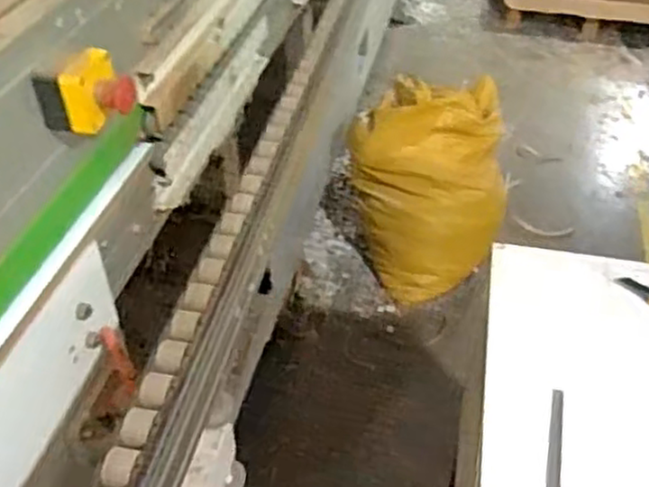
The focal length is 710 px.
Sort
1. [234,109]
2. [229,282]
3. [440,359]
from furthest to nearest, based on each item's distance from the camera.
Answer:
[440,359] → [234,109] → [229,282]

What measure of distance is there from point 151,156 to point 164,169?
0.034m

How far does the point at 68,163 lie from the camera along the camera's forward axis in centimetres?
78.8

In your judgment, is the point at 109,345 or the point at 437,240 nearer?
the point at 109,345

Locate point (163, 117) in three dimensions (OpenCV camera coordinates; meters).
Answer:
(-0.216, -0.169, 0.975)

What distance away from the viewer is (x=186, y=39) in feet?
3.353

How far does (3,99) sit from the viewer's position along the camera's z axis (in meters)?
0.670

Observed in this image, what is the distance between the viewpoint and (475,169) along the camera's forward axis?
79.33 inches

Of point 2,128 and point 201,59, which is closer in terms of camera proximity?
point 2,128

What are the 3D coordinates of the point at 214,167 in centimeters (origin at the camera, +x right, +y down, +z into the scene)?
(-19.9, -13.8, 130.6)

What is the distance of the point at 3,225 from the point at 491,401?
22.54 inches

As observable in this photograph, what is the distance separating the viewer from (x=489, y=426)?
0.832 meters

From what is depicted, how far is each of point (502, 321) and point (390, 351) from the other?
107.6 centimetres

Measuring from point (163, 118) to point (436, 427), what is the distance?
2.936 feet

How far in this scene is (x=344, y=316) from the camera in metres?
2.063

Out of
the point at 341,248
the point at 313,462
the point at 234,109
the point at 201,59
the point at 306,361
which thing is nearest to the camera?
the point at 201,59

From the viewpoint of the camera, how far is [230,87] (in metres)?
1.219

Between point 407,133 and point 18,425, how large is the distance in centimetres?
144.0

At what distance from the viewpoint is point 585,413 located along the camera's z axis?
0.833 meters

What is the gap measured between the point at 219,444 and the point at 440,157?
1.315 m

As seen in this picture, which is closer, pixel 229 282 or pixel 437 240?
pixel 229 282

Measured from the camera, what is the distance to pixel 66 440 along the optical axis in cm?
84.8

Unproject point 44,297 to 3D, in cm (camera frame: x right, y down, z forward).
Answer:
(-29.2, 5.6, 76.7)
